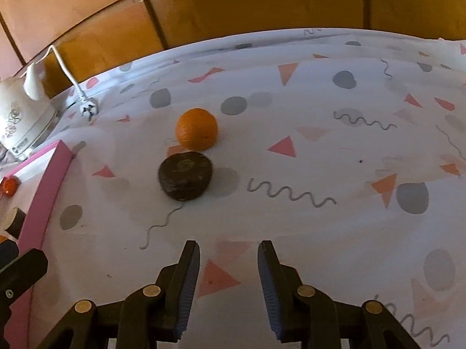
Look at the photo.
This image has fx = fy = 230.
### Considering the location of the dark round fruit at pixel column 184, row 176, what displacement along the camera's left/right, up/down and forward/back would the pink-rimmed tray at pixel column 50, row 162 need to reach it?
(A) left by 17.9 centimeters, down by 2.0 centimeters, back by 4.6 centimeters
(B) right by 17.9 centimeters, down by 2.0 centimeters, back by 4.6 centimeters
B

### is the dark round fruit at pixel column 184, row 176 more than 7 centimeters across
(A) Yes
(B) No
B

